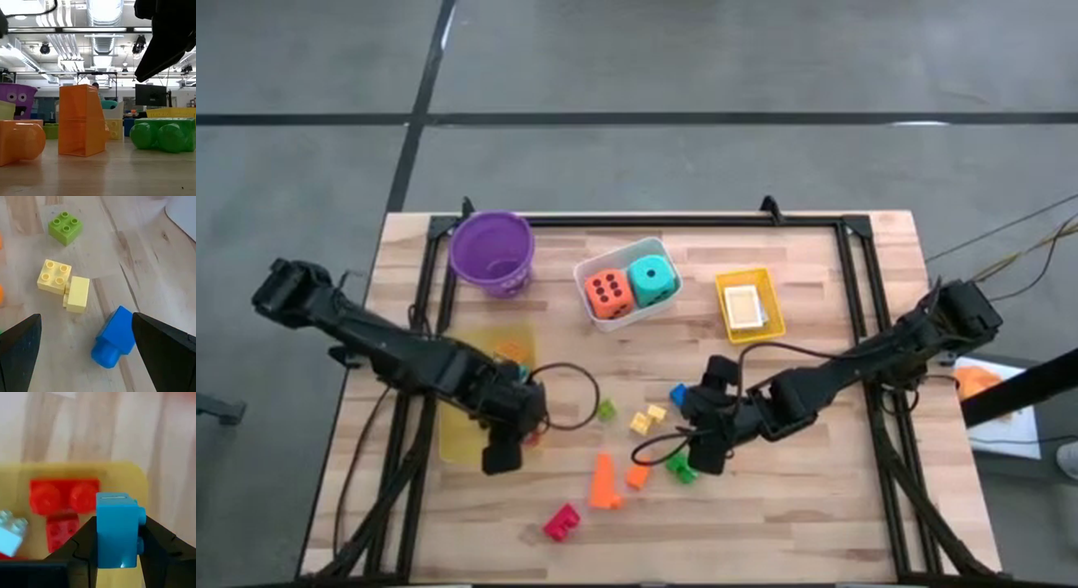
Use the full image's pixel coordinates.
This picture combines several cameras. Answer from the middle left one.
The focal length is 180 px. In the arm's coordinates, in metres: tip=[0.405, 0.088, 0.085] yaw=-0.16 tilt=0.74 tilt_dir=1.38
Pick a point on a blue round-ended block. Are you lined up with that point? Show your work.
Blue round-ended block: at (114, 336)
Spot straight below the gripper: (81, 341)
Gap right in the picture ≈ 0.029 m
Gap up in the picture ≈ 0.002 m
Picture right, in the arm's axes = (cos(yaw), sin(yaw)) = (cos(-0.16), sin(-0.16)) = (0.987, -0.159)
Picture up, in the arm's axes = (-sin(yaw), cos(yaw)) = (0.159, 0.987)
Move = gap right × picture right + gap up × picture up = 0.029 × (0.987, -0.159) + 0.002 × (0.159, 0.987) = (0.029, -0.003) m
Target = tip + move = (0.405, 0.088) + (0.029, -0.003) = (0.434, 0.085) m
Distance to move = √(0.029² + (-0.003)²) = 0.029 m
Lined up (within 0.02 m)? 0.029 ≥ 0.02, so no
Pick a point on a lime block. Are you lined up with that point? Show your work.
Lime block: at (66, 226)
Spot straight below the gripper: (81, 341)
Gap right in the picture ≈ -0.020 m
Gap up in the picture ≈ 0.138 m
Picture right, in the arm's axes = (cos(yaw), sin(yaw)) = (cos(-0.16), sin(-0.16)) = (0.987, -0.159)
Picture up, in the arm's axes = (-sin(yaw), cos(yaw)) = (0.159, 0.987)
Move = gap right × picture right + gap up × picture up = -0.020 × (0.987, -0.159) + 0.138 × (0.159, 0.987) = (0.002, 0.139) m
Target = tip + move = (0.405, 0.088) + (0.002, 0.139) = (0.407, 0.227) m
Distance to move = √(0.002² + 0.139²) = 0.139 m
Lined up (within 0.02 m)? 0.139 ≥ 0.02, so no
